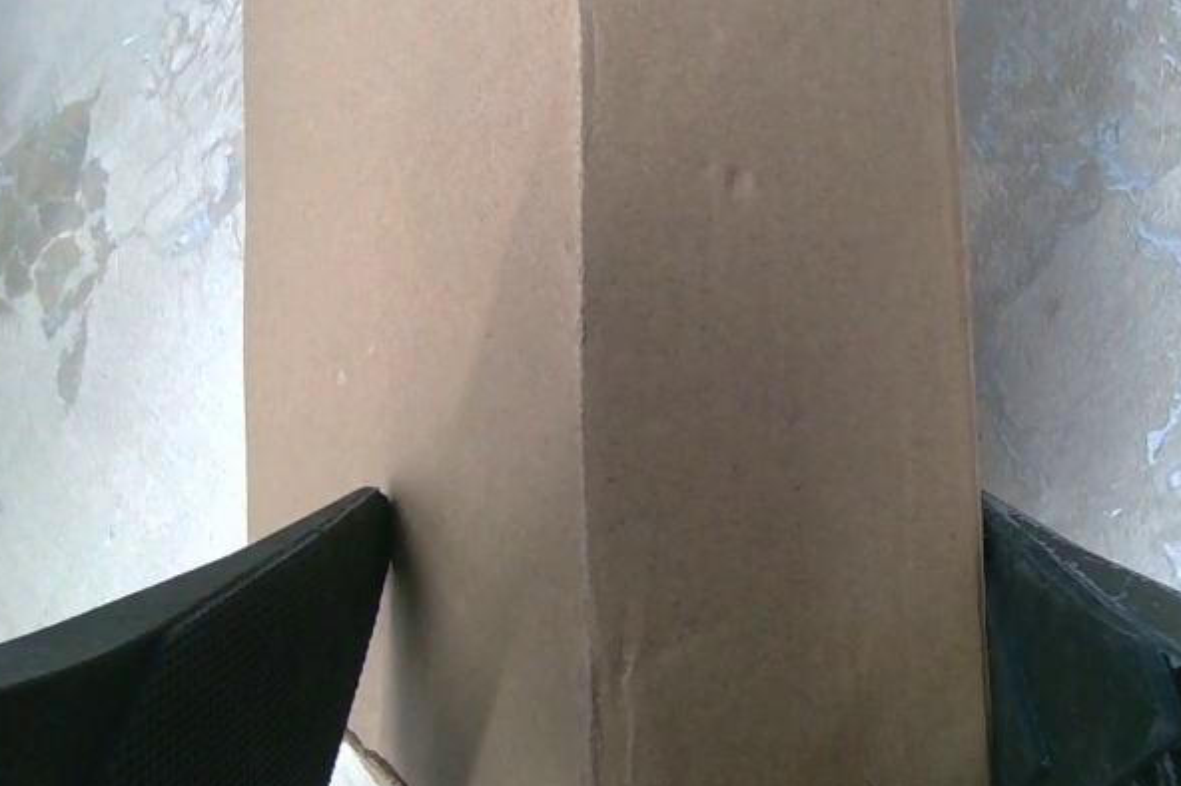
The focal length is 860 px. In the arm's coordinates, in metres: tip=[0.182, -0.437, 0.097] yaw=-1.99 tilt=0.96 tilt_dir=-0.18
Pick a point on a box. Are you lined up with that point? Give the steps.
Box: at (607, 288)
Going straight down, the gripper lands at: (672, 495)
Offset right in the picture ≈ 0.013 m (measured parallel to the ground, though from here the point appears left of the landing spot)
Offset up in the picture ≈ 0.027 m
Picture right, in the arm's axes = (cos(yaw), sin(yaw)) = (cos(-1.99), sin(-1.99)) = (-0.407, -0.913)
Picture up, in the arm's axes = (-sin(yaw), cos(yaw)) = (0.913, -0.407)
Move = offset right · picture right + offset up · picture up = 0.013 · (-0.407, -0.913) + 0.027 · (0.913, -0.407) = (0.019, -0.023) m
Target = tip + move = (0.182, -0.437) + (0.019, -0.023) = (0.201, -0.460) m
Length of the move = √(0.019² + (-0.023)²) = 0.030 m
Lined up (within 0.02 m)? 0.030 ≥ 0.02, so no
